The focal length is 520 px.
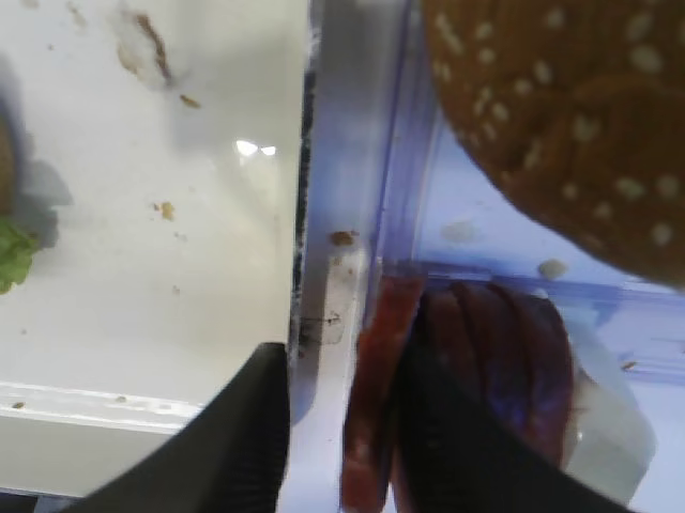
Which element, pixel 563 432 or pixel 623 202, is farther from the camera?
pixel 563 432

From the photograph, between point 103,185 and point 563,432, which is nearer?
point 563,432

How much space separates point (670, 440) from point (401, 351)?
0.475 feet

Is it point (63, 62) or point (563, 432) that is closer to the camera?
point (563, 432)

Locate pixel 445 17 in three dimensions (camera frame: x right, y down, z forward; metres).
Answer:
(0.015, -0.033, 0.078)

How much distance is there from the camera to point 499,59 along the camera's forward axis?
0.068 m

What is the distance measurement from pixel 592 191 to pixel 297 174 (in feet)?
0.318

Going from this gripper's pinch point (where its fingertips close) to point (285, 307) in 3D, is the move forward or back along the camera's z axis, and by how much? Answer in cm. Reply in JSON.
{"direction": "forward", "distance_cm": 5.2}

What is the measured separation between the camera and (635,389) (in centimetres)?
18.4

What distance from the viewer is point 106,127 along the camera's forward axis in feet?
0.478

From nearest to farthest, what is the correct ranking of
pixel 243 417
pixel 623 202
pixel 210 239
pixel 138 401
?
pixel 623 202
pixel 243 417
pixel 210 239
pixel 138 401

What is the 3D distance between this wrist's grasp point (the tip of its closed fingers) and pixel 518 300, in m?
0.049

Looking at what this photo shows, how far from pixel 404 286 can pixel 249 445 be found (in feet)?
0.192

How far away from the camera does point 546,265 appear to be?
0.534ft

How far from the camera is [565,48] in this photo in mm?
58

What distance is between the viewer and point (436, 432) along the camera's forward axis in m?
0.085

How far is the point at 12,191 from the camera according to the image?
150mm

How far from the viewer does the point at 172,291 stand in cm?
17.1

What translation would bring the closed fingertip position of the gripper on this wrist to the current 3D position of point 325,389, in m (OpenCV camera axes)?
(-0.007, 0.022, 0.073)

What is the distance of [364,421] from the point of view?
4.10 inches

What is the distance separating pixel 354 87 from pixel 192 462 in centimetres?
10.1

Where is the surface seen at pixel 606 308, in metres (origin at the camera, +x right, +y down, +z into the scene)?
(0.084, 0.022, 0.169)

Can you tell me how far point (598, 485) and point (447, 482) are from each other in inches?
2.58

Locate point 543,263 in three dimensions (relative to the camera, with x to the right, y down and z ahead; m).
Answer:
(0.061, 0.007, 0.162)

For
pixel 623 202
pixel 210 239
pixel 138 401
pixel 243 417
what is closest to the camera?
pixel 623 202

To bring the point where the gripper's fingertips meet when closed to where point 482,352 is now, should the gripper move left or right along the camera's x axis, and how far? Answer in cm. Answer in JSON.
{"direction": "right", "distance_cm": 3.1}

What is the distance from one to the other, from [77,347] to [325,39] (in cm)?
13.5
